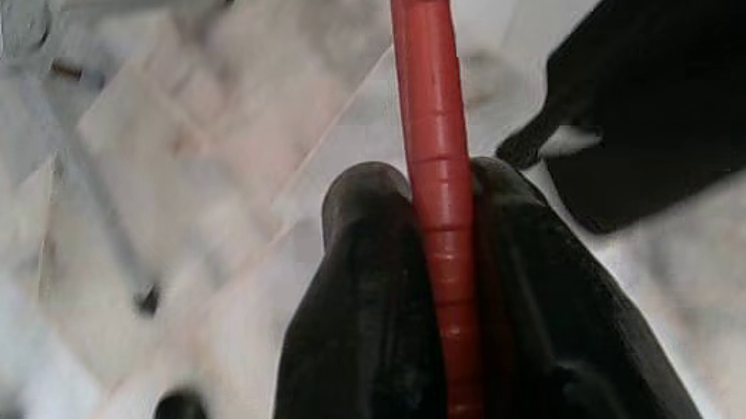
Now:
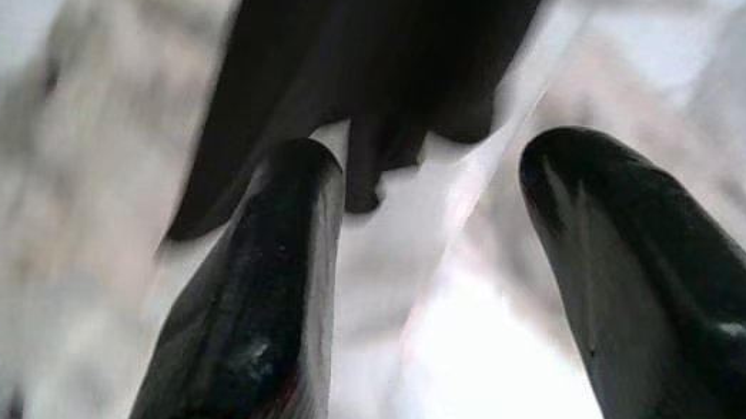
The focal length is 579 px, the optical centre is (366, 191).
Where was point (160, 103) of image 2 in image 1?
[326, 11]
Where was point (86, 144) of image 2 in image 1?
[250, 39]
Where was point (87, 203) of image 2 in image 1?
[242, 96]
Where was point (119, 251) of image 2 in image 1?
[262, 147]
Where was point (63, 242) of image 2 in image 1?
[215, 129]
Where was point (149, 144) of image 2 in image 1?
[308, 50]
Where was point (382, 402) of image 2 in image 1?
hidden
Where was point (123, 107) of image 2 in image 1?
[290, 9]
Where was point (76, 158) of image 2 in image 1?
[239, 52]
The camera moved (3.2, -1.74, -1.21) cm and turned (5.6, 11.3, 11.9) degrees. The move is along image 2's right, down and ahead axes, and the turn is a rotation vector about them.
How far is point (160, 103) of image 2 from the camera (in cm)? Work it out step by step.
In image 1: (326, 11)
Lens distortion: small
With the camera's turn undone = (326, 11) rotated by (-5.6, -11.3, -11.9) degrees = (180, 90)
Disparity in x = 180 - 160 = 20 px
Pixels from centre = 180 - 366 = -186 px
Depth = (focal length * move right - pixels from centre * move ahead) / disparity = (579 * 3.2 - (-186) * (-1.21)) / 20 = (1852.8 - 225.06) / 20 = 1627.74 / 20 = 81.4 cm
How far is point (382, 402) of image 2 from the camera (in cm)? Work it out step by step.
In image 1: hidden, so can't triangulate
Depth by eye ≈ 66.6 cm
